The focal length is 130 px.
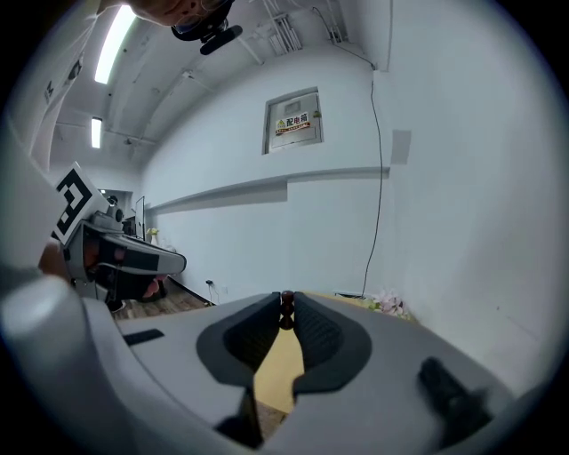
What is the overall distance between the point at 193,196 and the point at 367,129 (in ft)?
6.176

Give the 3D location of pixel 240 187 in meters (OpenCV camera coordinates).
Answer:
(-0.425, -0.362, 1.175)

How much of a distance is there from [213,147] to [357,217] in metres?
1.527

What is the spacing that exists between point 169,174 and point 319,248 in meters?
2.514

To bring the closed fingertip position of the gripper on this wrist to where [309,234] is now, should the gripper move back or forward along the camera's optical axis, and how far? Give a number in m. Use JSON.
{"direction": "forward", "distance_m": 0.780}

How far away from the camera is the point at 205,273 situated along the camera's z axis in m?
1.556

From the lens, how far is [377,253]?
0.719m

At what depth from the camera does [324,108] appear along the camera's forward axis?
75.4cm

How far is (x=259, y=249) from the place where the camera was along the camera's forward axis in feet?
3.869

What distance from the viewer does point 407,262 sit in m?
0.607

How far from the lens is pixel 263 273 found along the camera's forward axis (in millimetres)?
1168

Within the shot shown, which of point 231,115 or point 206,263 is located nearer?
point 231,115

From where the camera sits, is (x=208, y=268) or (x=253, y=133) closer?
(x=253, y=133)

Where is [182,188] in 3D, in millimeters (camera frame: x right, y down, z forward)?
(-1372, -495, 1480)

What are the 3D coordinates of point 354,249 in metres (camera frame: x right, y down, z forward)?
(0.420, 0.143, 0.778)

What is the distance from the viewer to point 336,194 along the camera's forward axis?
0.807 m

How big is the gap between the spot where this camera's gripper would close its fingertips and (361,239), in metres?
0.801

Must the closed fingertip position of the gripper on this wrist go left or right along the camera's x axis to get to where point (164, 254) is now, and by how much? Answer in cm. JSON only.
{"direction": "left", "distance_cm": 14.3}

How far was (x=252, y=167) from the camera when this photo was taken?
100.2cm

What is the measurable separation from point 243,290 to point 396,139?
171.5cm

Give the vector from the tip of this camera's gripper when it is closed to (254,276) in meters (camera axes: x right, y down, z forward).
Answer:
(-0.297, 0.428, 1.107)

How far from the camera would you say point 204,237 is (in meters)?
1.513

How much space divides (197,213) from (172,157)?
3.996 ft

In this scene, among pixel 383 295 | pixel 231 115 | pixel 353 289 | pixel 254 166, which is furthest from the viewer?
pixel 231 115

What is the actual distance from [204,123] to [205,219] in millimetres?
1279

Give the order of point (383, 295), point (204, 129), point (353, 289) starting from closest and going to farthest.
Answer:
point (383, 295) < point (353, 289) < point (204, 129)

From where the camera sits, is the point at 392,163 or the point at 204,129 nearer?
the point at 392,163
